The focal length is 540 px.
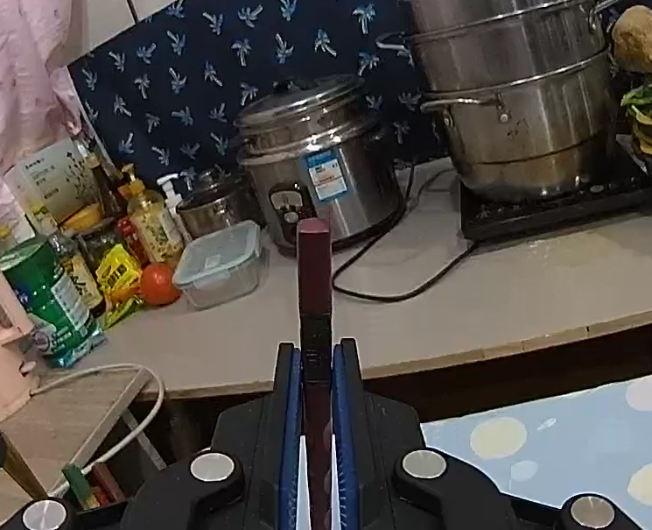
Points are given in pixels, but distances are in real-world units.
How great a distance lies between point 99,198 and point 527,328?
93.3 centimetres

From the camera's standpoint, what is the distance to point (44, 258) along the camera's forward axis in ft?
2.66

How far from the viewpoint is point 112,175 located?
3.825 feet

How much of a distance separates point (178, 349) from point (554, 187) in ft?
1.93

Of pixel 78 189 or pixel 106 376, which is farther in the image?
pixel 78 189

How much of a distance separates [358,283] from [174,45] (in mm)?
693

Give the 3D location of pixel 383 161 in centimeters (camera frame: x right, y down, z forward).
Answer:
(9.8, -17.3, 89.9)

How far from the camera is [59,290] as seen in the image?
32.77 inches

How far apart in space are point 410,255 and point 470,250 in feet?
0.32

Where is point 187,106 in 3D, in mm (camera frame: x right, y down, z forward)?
(-311, -353, 1155)

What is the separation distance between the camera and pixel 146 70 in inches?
44.26

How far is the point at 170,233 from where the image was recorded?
109.4 cm

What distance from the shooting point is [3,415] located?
68.9 cm

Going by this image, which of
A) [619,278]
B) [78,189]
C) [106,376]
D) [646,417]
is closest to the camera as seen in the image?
[646,417]

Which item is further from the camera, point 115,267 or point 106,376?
point 115,267

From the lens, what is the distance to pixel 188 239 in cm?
113.0

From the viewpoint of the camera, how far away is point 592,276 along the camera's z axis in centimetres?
58.8

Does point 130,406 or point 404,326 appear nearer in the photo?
point 404,326

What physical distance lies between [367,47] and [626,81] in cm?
50.0

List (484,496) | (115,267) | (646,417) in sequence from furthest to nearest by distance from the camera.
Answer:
1. (115,267)
2. (646,417)
3. (484,496)

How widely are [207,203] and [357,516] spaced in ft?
3.45

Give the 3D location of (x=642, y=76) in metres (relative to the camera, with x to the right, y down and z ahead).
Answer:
(0.490, -0.281, 0.696)

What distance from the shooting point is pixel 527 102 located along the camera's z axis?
626mm
